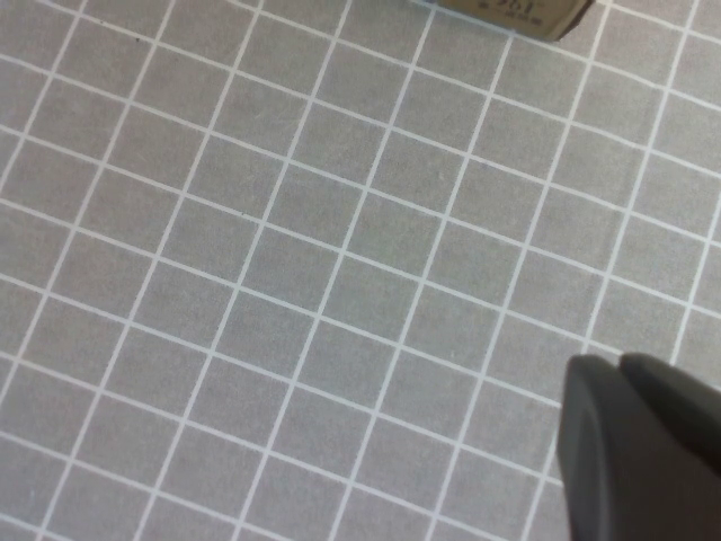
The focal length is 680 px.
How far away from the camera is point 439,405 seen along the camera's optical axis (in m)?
0.376

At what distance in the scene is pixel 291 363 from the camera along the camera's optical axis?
378 millimetres

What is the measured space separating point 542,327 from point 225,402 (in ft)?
0.597

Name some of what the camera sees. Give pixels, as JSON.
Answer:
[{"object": "box", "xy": [513, 10]}]

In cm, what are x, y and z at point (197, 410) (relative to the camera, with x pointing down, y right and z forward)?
(7.3, -8.4, 37.3)

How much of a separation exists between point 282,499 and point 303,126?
0.211m

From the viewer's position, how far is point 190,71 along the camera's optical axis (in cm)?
40.1

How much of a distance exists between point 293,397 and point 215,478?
2.34 inches

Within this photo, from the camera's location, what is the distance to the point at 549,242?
1.282ft

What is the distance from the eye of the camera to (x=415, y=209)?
0.392 meters

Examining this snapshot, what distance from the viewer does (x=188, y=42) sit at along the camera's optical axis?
0.403m

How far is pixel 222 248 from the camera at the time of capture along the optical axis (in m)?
0.386

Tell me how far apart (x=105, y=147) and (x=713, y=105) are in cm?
35.8

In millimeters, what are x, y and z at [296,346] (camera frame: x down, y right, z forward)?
(39, -30, 379)

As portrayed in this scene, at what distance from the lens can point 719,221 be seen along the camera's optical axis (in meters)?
0.395
